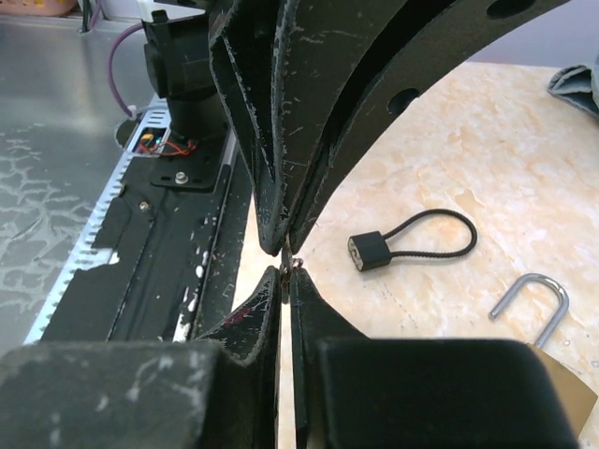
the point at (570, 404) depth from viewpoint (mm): 266
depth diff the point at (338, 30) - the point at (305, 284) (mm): -53
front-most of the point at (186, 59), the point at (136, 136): point at (186, 59)
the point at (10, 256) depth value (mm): 337
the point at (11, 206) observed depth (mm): 373
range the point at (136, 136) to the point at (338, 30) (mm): 448
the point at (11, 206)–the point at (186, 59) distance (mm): 236
